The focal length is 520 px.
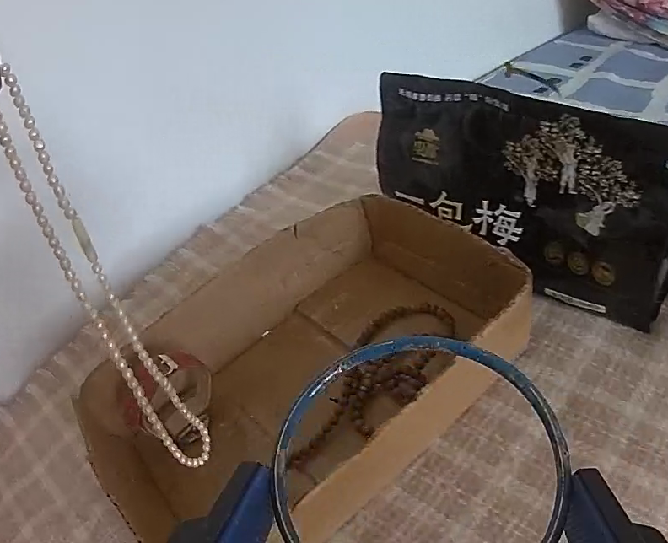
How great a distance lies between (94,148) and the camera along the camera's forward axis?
43.9cm

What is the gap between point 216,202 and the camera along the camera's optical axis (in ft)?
1.829

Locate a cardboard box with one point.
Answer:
(494, 303)

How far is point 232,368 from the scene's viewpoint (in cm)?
37.2

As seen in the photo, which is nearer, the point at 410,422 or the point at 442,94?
the point at 410,422

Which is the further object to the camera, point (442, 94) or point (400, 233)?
point (400, 233)

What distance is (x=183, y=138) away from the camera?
504 mm

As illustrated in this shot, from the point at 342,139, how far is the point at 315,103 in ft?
0.186

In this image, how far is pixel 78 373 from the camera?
16.40 inches

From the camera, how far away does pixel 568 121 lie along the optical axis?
0.924 ft

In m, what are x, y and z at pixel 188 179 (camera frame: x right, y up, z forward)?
(-0.153, 0.098, 0.524)

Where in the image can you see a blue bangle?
(548, 415)

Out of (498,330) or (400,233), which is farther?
(400,233)

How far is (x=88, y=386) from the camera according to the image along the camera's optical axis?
0.311 m

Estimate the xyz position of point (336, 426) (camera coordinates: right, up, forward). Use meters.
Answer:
(0.001, -0.094, 0.309)

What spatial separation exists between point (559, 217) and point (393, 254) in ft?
0.446

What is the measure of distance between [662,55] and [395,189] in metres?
0.767

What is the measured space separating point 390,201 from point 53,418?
1.085ft

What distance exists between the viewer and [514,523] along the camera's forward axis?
236 millimetres
